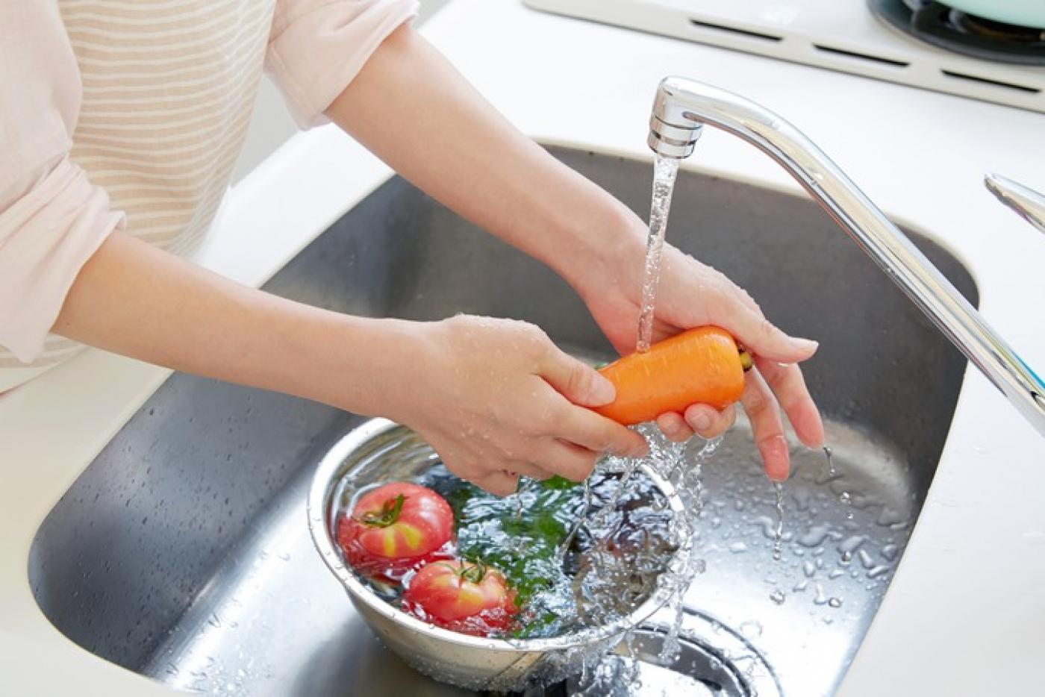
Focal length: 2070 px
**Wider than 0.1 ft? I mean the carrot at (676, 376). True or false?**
true

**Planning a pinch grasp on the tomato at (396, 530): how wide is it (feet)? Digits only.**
0.3

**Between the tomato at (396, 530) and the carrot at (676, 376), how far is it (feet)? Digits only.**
0.7

